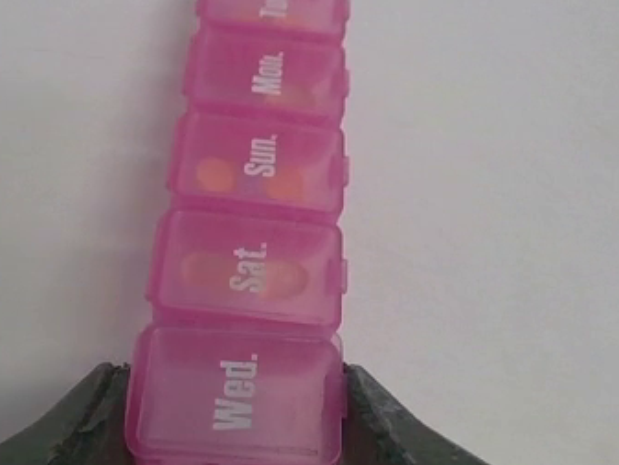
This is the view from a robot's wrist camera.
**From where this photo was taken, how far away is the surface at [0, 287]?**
~16.8cm

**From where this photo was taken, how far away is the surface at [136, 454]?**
~12.3cm

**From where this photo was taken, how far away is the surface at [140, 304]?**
~18.0cm

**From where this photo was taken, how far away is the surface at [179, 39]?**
~21.4cm

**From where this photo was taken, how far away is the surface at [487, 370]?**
~21.4cm

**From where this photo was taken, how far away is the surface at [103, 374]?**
~12.9cm

